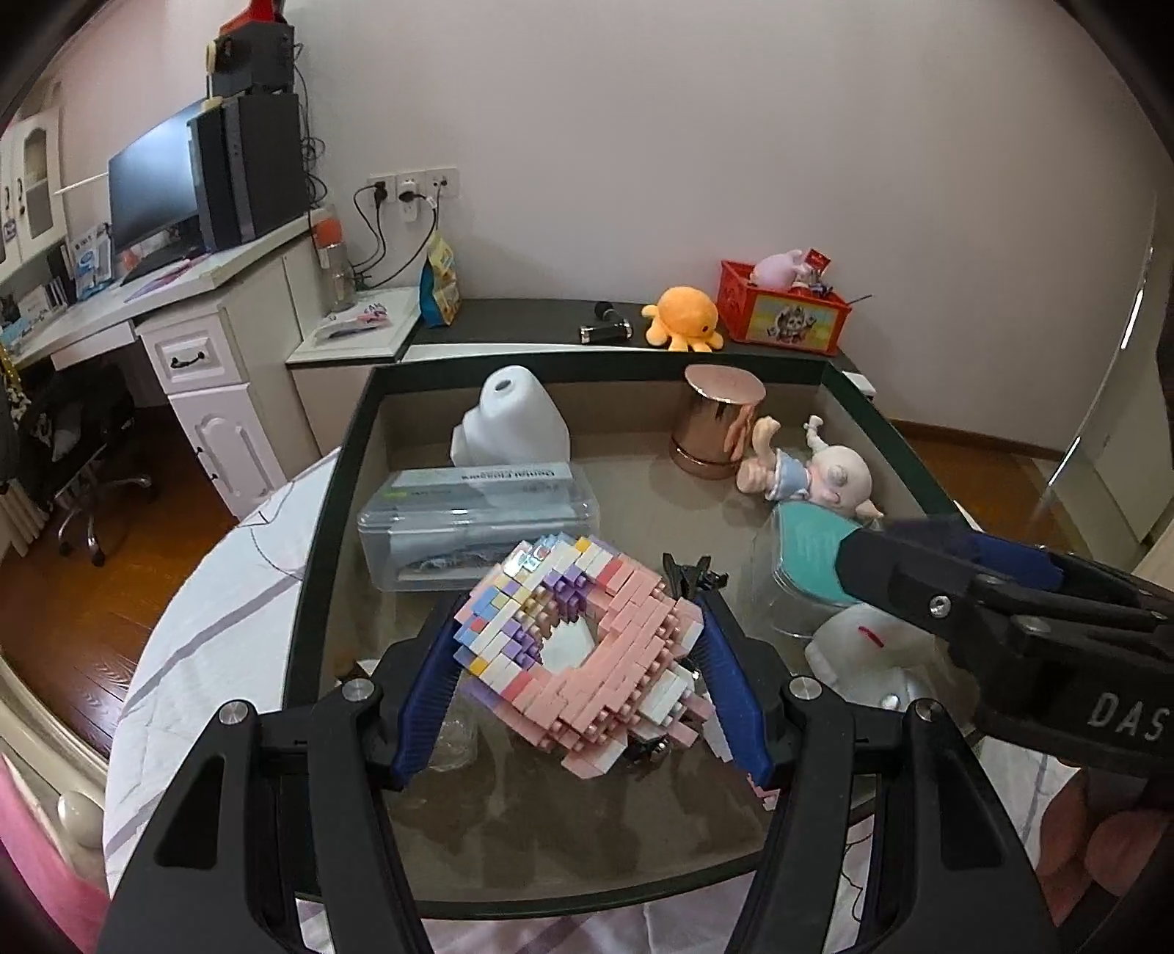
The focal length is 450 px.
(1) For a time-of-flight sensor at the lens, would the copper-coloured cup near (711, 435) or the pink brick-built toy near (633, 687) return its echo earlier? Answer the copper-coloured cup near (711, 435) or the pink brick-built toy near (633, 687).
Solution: The pink brick-built toy.
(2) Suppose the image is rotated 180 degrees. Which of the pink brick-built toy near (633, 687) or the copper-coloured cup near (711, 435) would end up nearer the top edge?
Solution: The pink brick-built toy.
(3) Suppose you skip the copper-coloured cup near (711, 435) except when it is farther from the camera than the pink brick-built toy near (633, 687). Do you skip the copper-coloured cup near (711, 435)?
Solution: No.
